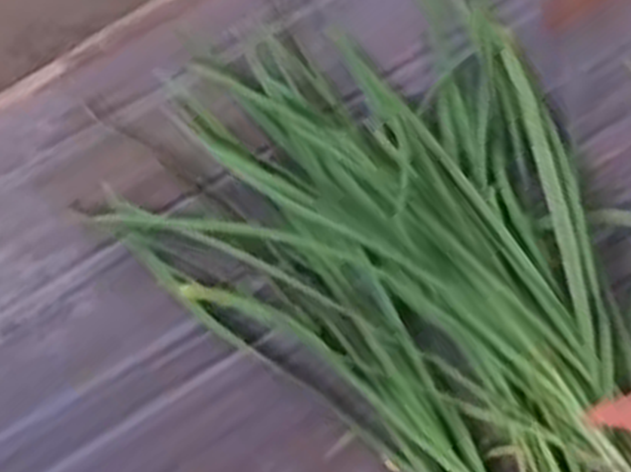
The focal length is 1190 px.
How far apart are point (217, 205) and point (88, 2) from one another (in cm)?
46.6

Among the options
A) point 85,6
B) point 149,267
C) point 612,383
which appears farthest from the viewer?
point 85,6

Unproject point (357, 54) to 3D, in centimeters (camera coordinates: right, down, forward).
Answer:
(2.5, -10.7, 70.4)

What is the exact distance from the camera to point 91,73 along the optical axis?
71.4 centimetres

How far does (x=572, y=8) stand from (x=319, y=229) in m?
0.202

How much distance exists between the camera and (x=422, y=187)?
25.53 inches

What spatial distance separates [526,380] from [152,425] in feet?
0.651

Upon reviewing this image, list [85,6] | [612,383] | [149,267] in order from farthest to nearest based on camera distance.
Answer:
[85,6], [149,267], [612,383]

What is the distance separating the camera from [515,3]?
0.699 m

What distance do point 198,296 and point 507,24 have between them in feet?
0.784

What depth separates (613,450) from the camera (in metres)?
0.570

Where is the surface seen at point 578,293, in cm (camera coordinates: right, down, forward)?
(13.6, 2.9, 61.0)

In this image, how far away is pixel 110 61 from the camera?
2.344 ft

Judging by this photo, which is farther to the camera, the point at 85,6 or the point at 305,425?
the point at 85,6

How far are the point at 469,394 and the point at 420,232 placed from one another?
8.9 centimetres

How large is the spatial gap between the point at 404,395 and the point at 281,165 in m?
0.150

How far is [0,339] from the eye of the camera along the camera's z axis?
66.0 cm

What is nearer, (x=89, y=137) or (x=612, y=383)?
(x=612, y=383)

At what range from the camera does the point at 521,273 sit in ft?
2.051

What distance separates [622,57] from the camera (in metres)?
0.693

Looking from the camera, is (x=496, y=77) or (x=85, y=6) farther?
(x=85, y=6)

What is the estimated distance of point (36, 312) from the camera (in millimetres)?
664

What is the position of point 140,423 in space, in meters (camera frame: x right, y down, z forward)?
(-0.093, 0.100, 0.635)
